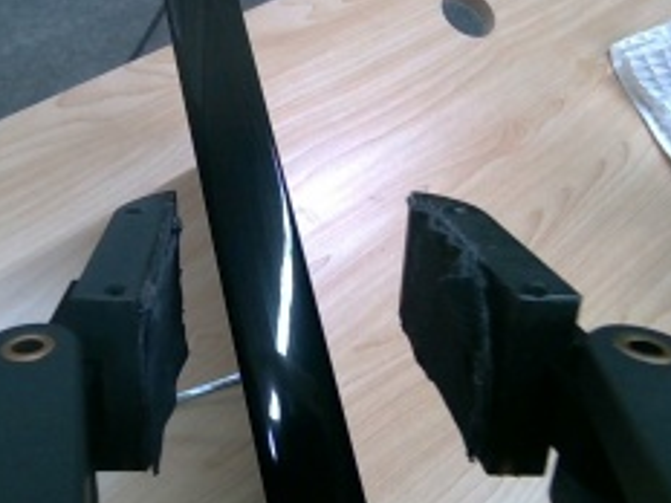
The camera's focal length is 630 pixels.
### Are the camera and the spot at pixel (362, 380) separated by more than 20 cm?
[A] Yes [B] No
[A]

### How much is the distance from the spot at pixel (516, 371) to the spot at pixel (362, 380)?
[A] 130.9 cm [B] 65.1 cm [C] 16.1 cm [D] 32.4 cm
[D]

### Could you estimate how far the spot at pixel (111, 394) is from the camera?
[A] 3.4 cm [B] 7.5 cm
[B]

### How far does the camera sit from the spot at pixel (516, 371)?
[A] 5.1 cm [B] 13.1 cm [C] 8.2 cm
[C]

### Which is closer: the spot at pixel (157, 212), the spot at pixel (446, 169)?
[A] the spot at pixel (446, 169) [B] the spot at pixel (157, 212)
[B]

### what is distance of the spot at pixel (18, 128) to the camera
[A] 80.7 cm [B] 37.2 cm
[B]

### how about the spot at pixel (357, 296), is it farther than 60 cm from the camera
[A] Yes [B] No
[B]

